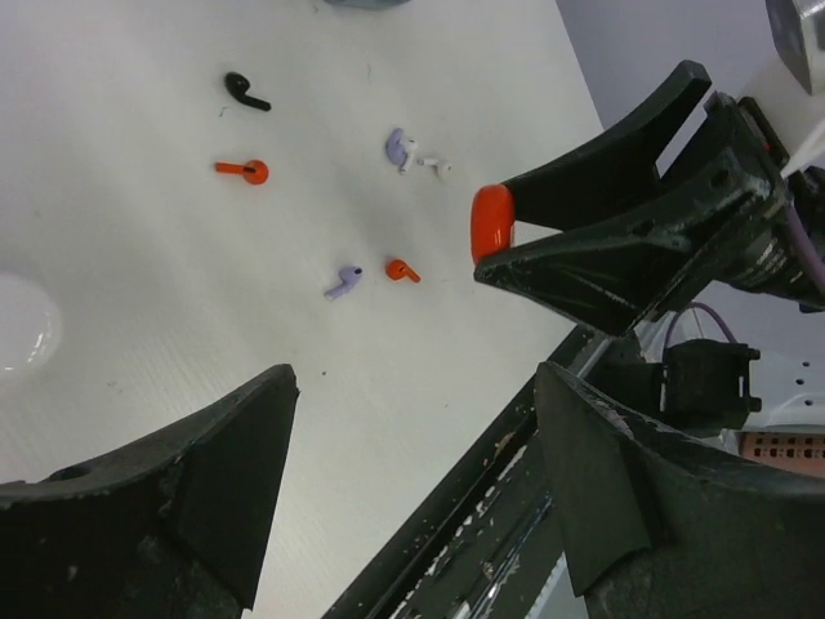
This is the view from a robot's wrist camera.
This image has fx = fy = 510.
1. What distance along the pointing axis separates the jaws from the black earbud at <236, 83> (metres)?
About 0.231 m along the axis.
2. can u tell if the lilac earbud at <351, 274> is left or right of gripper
Should be left.
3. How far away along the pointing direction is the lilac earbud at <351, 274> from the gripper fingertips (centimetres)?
16.2 cm or so.
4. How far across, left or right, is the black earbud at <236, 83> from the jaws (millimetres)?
My estimate is 112 mm left.
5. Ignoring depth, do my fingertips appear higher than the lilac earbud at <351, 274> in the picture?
No.
